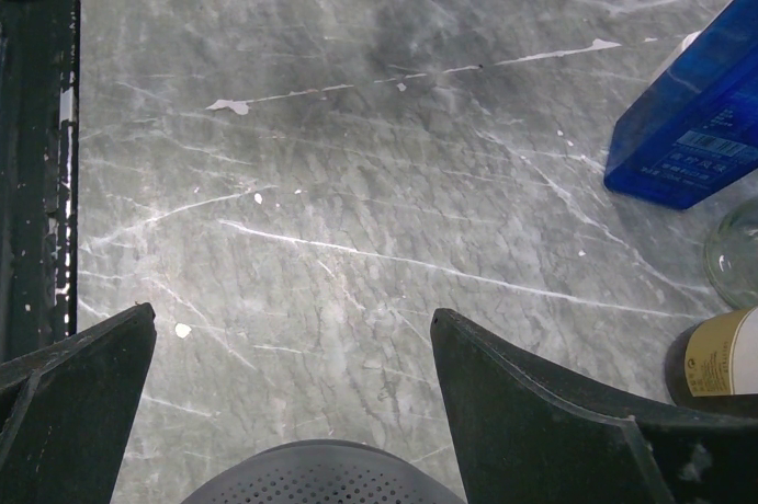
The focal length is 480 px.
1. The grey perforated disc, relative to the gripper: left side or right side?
right
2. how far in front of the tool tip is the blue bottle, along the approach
14.3 cm
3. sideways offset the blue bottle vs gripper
right: 21.7 cm
